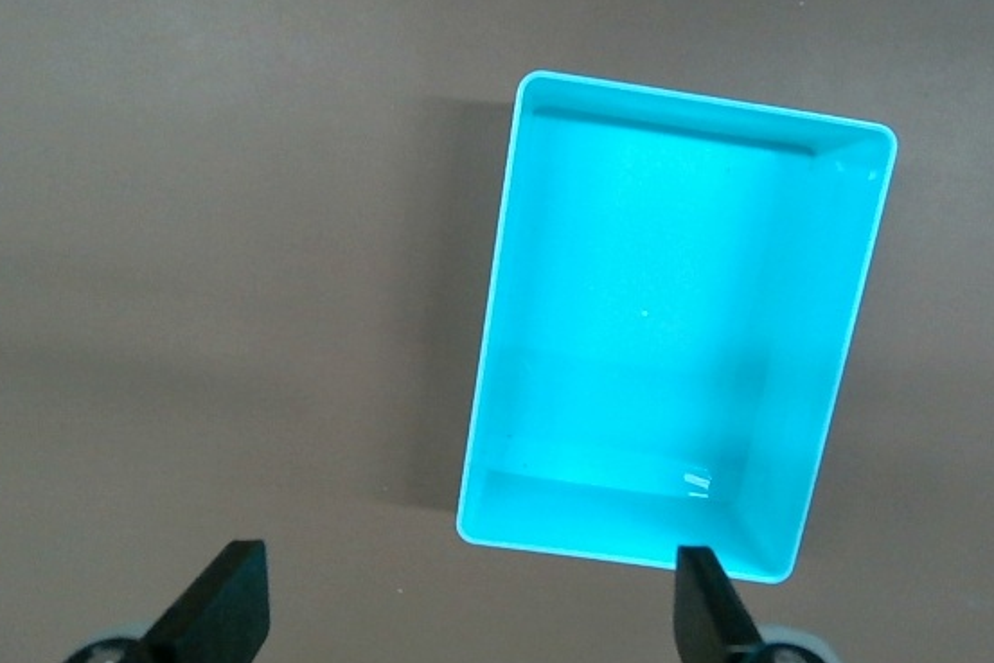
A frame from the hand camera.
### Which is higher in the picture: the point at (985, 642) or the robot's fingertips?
The robot's fingertips

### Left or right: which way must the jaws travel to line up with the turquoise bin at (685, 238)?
Right

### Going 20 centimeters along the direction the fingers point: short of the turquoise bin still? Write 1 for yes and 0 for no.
1

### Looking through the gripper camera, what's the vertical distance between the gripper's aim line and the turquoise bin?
Up by 7 centimeters

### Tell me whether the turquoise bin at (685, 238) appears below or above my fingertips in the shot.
Above

